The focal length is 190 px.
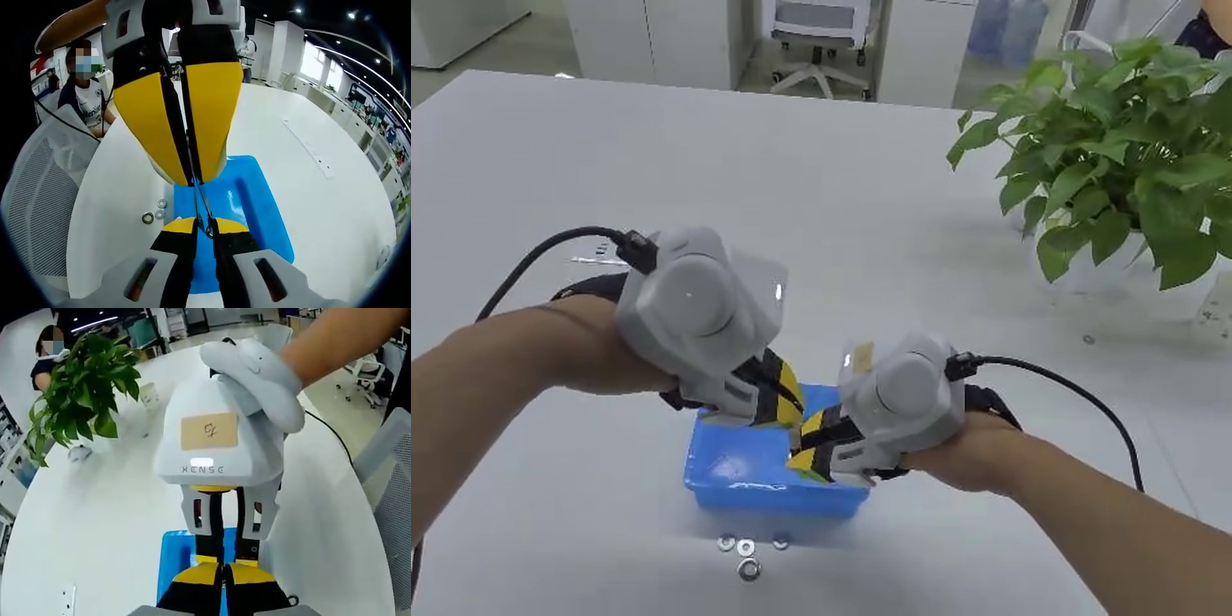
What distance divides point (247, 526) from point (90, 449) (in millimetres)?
595

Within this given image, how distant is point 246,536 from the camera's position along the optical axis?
0.147 m

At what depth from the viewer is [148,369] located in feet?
3.662

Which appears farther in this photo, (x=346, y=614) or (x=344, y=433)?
(x=344, y=433)

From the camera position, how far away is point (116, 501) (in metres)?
0.376

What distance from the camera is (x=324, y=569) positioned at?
0.190 m

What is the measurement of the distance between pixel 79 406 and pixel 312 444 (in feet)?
1.785

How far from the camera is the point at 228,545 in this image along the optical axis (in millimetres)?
247

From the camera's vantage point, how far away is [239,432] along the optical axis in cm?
7.7

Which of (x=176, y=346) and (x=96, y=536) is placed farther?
(x=176, y=346)

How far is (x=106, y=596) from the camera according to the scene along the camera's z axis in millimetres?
231

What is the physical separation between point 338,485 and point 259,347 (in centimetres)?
30.9

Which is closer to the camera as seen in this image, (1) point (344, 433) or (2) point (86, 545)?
(2) point (86, 545)

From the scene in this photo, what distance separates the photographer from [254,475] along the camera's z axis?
78 mm

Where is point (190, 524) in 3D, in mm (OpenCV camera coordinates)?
(-15, 56, 163)

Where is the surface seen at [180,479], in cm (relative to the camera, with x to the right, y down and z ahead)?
(-1.2, 0.8, 8.7)

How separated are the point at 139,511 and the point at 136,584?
0.143 metres

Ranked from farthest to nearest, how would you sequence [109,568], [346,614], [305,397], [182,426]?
[305,397] → [109,568] → [346,614] → [182,426]

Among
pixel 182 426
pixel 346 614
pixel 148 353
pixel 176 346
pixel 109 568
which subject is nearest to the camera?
pixel 182 426

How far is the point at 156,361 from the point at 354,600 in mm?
1578

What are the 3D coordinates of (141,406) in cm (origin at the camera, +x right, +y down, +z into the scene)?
(-24.7, -21.6, 67.7)

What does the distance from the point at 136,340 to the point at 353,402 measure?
7.506 ft

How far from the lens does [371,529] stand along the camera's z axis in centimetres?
19.8
